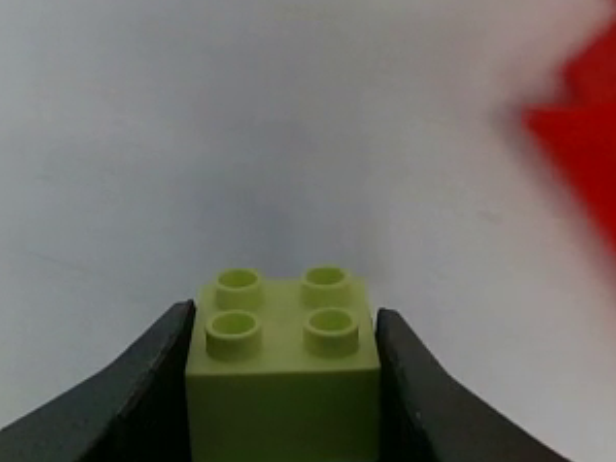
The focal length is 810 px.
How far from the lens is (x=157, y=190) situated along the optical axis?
8.50 inches

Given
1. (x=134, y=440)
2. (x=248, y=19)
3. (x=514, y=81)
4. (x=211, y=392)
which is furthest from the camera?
(x=514, y=81)

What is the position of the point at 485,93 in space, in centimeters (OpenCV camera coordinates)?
(5.3, -4.1, 24.0)

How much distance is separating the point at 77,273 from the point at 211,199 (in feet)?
0.134

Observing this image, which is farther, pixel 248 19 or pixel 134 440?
pixel 248 19

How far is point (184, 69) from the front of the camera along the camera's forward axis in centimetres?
20.7

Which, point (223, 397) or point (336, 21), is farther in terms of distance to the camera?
point (336, 21)

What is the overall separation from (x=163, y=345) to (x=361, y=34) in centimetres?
12.7

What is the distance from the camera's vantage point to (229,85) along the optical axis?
21.2 centimetres

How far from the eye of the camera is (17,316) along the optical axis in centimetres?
21.5

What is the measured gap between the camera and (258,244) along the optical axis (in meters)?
0.232

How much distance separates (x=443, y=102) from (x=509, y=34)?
2.8 centimetres

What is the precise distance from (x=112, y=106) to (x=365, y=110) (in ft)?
0.230

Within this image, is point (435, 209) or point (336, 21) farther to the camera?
point (435, 209)

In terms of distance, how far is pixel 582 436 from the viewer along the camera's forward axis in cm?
31.0

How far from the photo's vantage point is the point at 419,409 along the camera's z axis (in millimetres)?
96

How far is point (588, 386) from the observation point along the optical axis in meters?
0.302

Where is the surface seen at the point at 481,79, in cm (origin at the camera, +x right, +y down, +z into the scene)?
(5.1, -4.5, 23.8)

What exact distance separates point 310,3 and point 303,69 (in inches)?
0.68

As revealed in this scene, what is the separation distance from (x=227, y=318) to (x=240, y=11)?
99 mm

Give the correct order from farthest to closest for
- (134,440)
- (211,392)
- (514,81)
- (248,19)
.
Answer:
(514,81) > (248,19) > (211,392) > (134,440)

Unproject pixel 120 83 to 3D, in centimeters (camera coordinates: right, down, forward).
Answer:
(-4.7, -3.7, 20.3)

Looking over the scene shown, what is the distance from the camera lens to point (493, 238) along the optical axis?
26.0 centimetres
